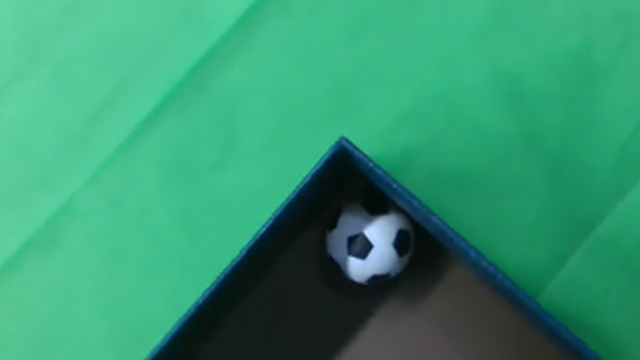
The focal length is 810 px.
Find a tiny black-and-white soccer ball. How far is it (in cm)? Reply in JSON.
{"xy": [370, 234], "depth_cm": 30.9}
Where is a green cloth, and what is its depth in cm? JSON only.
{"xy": [617, 38], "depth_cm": 35.7}
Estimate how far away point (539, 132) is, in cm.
35.3
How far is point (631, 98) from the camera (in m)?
0.353
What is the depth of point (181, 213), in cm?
35.5
